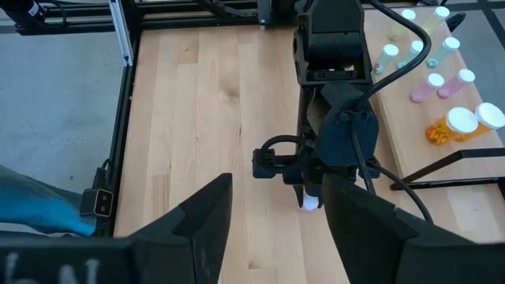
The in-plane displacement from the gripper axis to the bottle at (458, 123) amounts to 12.6 inches right and 2.4 inches down.
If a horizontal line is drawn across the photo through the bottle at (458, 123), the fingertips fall below it.
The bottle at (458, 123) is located 17.3 inches from the end effector's fingertips.
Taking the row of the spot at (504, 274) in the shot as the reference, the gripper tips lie above it.
